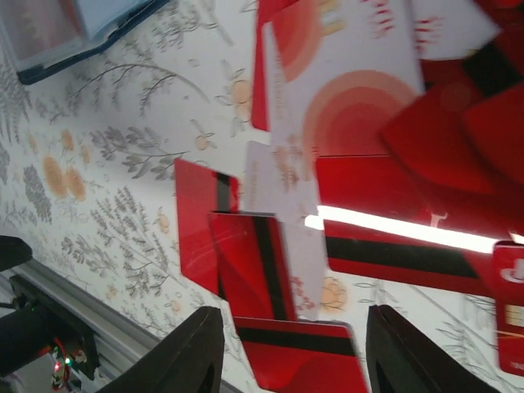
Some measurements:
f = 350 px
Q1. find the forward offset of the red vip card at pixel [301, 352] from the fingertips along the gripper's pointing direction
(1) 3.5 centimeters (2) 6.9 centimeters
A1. 2

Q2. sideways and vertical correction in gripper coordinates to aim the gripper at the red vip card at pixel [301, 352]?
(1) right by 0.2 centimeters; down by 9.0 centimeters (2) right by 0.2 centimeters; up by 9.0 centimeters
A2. 1

